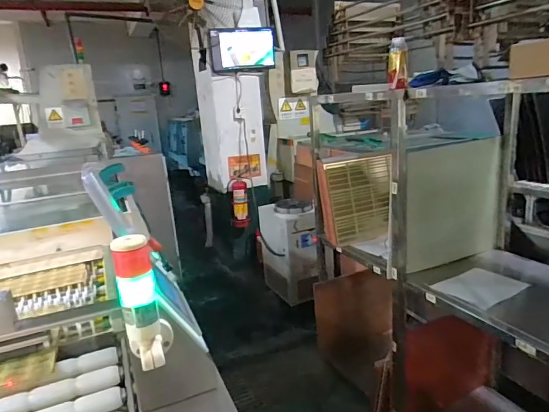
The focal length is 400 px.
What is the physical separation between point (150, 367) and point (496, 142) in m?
1.627

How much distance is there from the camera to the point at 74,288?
1415mm

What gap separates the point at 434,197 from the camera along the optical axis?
185.6 cm

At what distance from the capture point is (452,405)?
183.2 cm

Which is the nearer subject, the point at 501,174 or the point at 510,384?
the point at 501,174

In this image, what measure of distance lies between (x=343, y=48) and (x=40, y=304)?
5.395 feet

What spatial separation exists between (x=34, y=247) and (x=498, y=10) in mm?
1776

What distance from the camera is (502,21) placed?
1182mm

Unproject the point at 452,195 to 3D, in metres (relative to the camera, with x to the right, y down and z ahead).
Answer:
(0.806, -0.045, 1.818)

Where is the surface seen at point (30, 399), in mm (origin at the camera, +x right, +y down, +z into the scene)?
(-513, 408, 848)

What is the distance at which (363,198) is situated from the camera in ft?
6.892

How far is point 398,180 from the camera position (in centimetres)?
150.3

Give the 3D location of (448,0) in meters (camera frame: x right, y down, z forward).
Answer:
(0.584, -0.693, 1.356)

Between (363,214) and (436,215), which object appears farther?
(363,214)

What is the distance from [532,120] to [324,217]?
1.040 meters

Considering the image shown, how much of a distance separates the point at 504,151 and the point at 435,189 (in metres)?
0.314

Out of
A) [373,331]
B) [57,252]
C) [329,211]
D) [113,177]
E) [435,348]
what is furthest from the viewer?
[113,177]

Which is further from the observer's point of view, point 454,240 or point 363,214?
point 363,214

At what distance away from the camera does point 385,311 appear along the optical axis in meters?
2.156

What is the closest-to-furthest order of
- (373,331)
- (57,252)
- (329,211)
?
(57,252)
(329,211)
(373,331)

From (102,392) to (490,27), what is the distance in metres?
1.432

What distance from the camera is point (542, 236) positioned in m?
1.783

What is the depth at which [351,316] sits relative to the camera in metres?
2.285
